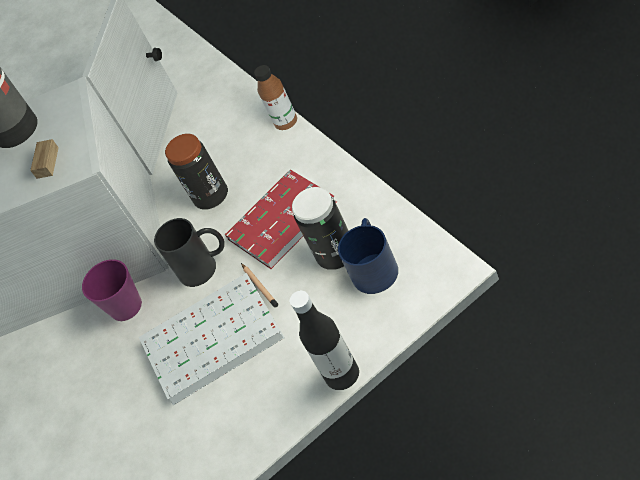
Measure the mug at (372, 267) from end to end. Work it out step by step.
Real size ≈ 12.0 cm
Edge pixels: (353, 228), (384, 290)
Apparent size = √((384 − 353)² + (290 − 228)²) = 69 px
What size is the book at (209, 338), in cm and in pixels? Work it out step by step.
Real size ≈ 22.3 cm
Edge pixels: (155, 371), (265, 305)
Apparent size = √((265 − 155)² + (371 − 305)²) = 128 px
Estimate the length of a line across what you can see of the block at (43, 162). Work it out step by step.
Real size ≈ 6.8 cm
Edge pixels: (40, 177), (48, 140)
Apparent size = √((48 − 40)² + (177 − 140)²) = 38 px
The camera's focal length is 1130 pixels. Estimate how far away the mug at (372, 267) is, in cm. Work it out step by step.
Distance = focal length × real size / apparent size = 1130 × 12.0 / 69 = 196.5 cm
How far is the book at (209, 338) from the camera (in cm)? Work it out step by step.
Distance = focal length × real size / apparent size = 1130 × 22.3 / 128 = 196.9 cm
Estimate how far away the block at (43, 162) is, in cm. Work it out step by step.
Distance = focal length × real size / apparent size = 1130 × 6.8 / 38 = 202.2 cm
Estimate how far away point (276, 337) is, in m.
1.940
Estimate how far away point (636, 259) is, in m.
2.937
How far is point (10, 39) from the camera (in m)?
2.700
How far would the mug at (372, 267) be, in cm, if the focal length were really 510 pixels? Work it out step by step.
Distance = focal length × real size / apparent size = 510 × 12.0 / 69 = 88.7 cm
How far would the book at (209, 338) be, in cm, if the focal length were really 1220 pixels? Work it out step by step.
Distance = focal length × real size / apparent size = 1220 × 22.3 / 128 = 212.5 cm
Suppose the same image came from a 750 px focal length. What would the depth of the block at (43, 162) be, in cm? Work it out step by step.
Distance = focal length × real size / apparent size = 750 × 6.8 / 38 = 134.2 cm
